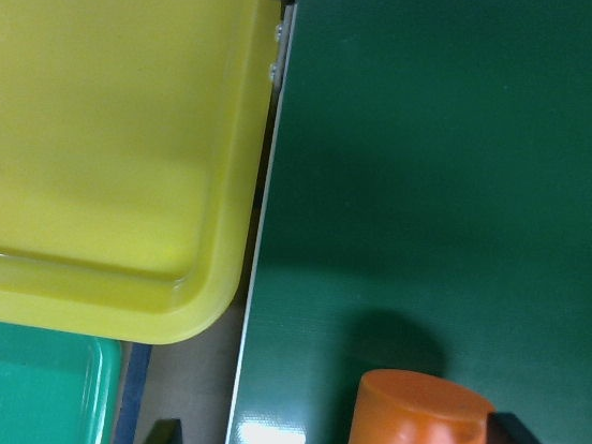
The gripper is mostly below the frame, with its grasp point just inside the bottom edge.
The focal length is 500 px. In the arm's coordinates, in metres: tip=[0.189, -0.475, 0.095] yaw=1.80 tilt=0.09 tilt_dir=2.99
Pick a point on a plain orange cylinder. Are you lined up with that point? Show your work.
Plain orange cylinder: at (416, 440)
Spot straight below the gripper: (323, 402)
Offset right in the image ≈ 0.025 m
Offset up in the image ≈ -0.001 m
Image right, in the arm's axes = (cos(yaw), sin(yaw)) = (cos(1.80), sin(1.80)) = (-0.227, 0.974)
Image up, in the arm's axes = (-sin(yaw), cos(yaw)) = (-0.974, -0.227)
Move = offset right × image right + offset up × image up = 0.025 × (-0.227, 0.974) + (-0.001) × (-0.974, -0.227) = (-0.005, 0.025) m
Goal = tip + move = (0.189, -0.475) + (-0.005, 0.025) = (0.184, -0.450) m
Length of the move = √((-0.005)² + 0.025²) = 0.025 m
Lined up (within 0.02 m)? 0.025 ≥ 0.02, so no
